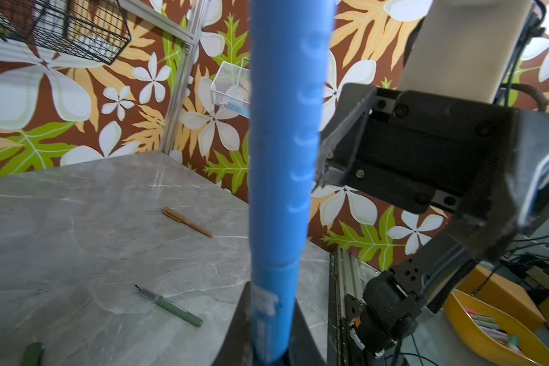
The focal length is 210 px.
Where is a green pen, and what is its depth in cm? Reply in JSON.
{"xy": [159, 299], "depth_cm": 33.6}
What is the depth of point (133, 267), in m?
0.373
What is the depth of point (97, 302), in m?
0.307
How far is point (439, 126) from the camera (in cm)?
12.2
